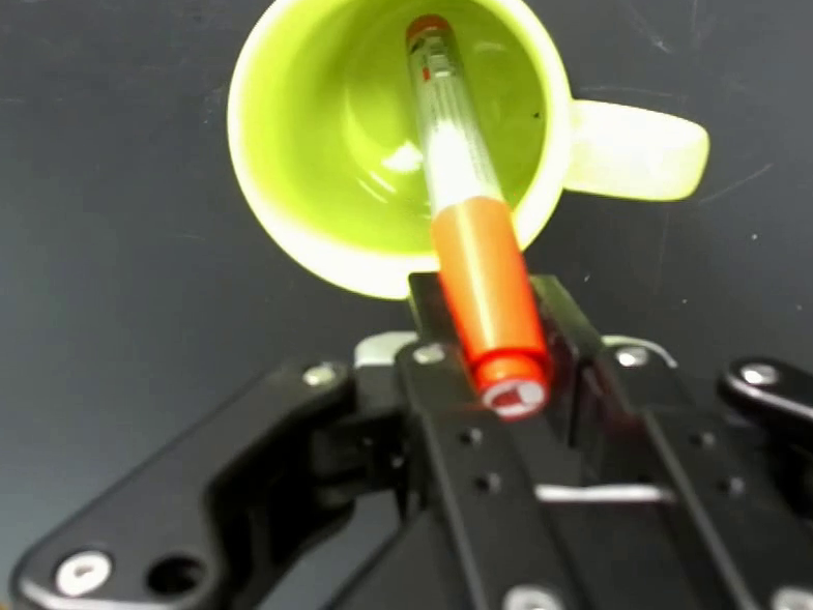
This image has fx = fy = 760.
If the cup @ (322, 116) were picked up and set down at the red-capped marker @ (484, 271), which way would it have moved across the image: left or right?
right
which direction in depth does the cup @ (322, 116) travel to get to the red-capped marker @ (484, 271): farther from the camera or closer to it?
closer
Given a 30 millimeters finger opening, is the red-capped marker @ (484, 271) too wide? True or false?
false
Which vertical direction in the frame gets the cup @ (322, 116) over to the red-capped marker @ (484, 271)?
down
